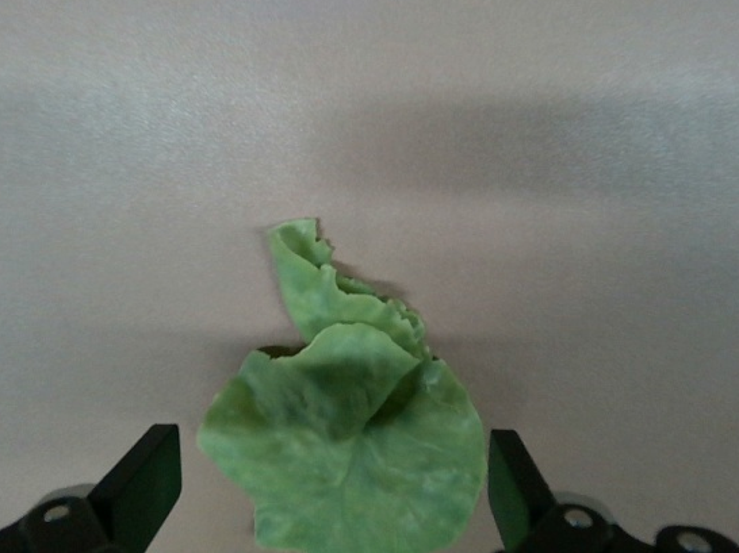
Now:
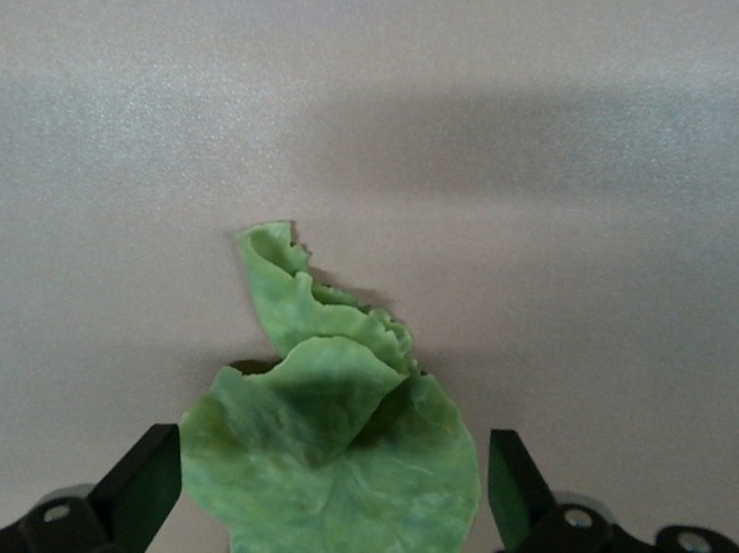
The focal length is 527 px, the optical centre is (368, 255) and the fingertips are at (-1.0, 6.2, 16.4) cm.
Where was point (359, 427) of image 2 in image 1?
[377, 406]
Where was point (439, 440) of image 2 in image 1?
[449, 419]
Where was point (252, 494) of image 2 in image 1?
[278, 467]
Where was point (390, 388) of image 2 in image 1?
[405, 371]
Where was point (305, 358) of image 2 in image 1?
[328, 343]
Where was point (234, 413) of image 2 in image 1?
[261, 393]
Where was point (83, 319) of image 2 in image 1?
[122, 307]
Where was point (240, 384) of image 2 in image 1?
[267, 367]
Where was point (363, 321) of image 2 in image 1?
[382, 309]
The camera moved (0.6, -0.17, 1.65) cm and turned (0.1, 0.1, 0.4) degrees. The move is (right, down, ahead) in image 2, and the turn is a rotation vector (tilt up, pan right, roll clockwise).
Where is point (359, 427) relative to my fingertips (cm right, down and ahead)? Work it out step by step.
In image 1: (377, 406)
Lens distortion: small
With the camera's turn undone = (377, 406) rotated by (-0.1, -0.1, -0.4) degrees = (377, 407)
Parallax in y = 407 − 427 = -20 px
Pixels from centre = 407 − 255 = 152 px
Depth = (focal length × move down − pixels from centre × move ahead) ÷ parallax = (527 × (-0.17) − 152 × 1.65) ÷ (-20) = (-89.59 − 250.8) ÷ (-20) = -340.39 ÷ (-20) = 17.0 cm
Right of the camera = (x − centre x) × depth ÷ focal length = (359 − 368) × 17.0 ÷ 527 = -0.3 cm
Down from the camera = (y − centre y) × depth ÷ focal length = (427 − 255) × 17.0 ÷ 527 = 5.5 cm
Offset = (right, down, depth) − fingertips = (-0.3, 5.5, 17.0) − (-1.0, 6.2, 16.4) = (0.7, -0.7, 0.6) cm
Between the fingers? maybe
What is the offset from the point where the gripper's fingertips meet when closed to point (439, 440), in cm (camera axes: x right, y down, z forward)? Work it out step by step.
In image 1: (449, 419)
Lens distortion: small
With the camera's turn undone = (449, 419) rotated by (-0.1, -0.1, -0.4) degrees = (449, 419)
Parallax in y = 419 − 440 = -21 px
Pixels from centre = 419 − 255 = 164 px
Depth = (focal length × move down − pixels from centre × move ahead) ÷ parallax = (527 × (-0.17) − 164 × 1.65) ÷ (-21) = (-89.59 − 270.6) ÷ (-21) = -360.19 ÷ (-21) = 17.2 cm
Right of the camera = (x − centre x) × depth ÷ focal length = (439 − 368) × 17.2 ÷ 527 = 2.3 cm
Down from the camera = (y − centre y) × depth ÷ focal length = (440 − 255) × 17.2 ÷ 527 = 6.0 cm
Offset = (right, down, depth) − fingertips = (2.3, 6.0, 17.2) − (-1.0, 6.2, 16.4) = (3.3, -0.2, 0.8) cm
Between the fingers? maybe
